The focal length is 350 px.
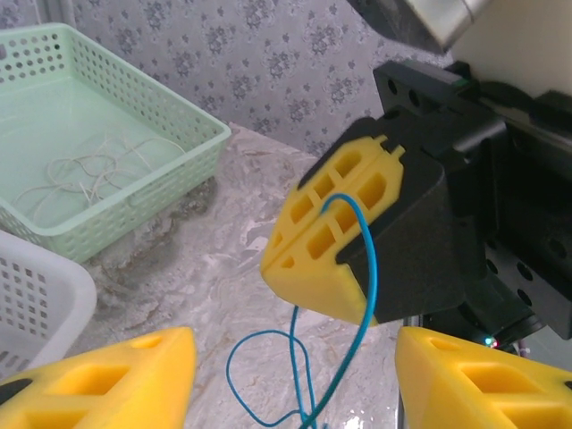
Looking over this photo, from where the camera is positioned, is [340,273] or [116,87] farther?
[116,87]

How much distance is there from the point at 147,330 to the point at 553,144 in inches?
13.93

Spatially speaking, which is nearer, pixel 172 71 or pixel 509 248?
pixel 509 248

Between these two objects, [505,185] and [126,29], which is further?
[126,29]

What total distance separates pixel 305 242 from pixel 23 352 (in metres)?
0.31

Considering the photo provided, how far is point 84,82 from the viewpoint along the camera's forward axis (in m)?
0.56

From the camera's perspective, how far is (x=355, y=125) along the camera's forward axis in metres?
0.13

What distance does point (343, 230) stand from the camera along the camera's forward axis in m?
0.11

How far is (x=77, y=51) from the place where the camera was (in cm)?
53.5

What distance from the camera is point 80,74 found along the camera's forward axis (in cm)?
55.6

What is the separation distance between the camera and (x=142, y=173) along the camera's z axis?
473mm

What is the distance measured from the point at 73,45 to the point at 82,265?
37.2 cm

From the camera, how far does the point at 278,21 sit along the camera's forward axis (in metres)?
0.56

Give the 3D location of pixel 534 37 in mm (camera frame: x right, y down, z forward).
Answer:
(62, -45, 88)

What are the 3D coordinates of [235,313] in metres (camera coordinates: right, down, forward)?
(-0.059, 0.106, 0.380)

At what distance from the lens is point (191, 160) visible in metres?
0.41

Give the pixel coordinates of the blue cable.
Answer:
(370, 268)

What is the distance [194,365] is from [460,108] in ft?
0.34
